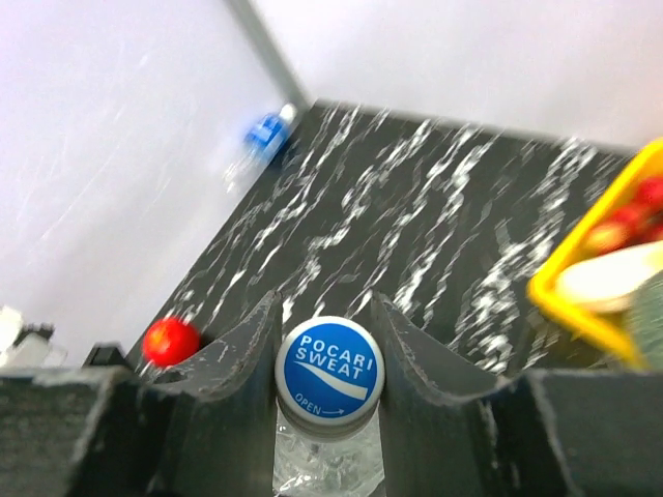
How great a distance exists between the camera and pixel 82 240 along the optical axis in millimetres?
634

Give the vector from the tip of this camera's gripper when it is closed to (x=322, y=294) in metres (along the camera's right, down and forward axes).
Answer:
(-0.018, 0.043, 0.460)

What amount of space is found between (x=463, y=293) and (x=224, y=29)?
58.9 cm

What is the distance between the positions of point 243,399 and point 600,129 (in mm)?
621

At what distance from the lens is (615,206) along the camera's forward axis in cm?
44.7

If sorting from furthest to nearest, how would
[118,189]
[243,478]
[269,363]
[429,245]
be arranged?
[118,189]
[429,245]
[269,363]
[243,478]

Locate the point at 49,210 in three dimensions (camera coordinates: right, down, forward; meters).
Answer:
(-0.417, -0.062, 0.585)

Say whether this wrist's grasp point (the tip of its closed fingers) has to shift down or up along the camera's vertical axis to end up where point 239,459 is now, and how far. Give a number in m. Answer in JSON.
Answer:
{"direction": "down", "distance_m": 0.018}

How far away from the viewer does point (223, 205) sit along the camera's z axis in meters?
0.79

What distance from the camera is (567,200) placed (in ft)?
1.75

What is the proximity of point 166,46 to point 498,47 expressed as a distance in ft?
1.61

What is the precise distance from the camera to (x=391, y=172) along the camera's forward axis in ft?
2.22

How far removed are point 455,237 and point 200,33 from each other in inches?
20.79

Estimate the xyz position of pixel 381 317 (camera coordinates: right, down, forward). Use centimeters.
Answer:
(1.4, 1.9, 12.2)

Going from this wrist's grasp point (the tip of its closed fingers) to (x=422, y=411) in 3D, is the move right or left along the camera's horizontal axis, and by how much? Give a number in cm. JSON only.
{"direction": "right", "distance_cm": 1.6}

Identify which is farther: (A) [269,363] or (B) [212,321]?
(B) [212,321]

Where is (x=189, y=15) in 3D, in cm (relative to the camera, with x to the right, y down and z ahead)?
(-23.4, -37.9, 64.0)

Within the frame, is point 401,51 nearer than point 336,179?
Yes

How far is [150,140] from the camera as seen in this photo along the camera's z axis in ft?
2.17

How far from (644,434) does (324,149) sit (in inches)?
30.19

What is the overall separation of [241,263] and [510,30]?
0.52 metres

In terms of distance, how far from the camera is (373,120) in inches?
29.74

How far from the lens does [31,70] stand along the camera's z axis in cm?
51.8

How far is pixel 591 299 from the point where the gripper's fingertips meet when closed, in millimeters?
371

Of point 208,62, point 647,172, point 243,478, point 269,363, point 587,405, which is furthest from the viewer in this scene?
point 208,62

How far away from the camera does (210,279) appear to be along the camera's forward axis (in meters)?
0.72

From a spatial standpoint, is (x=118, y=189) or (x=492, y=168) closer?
(x=492, y=168)
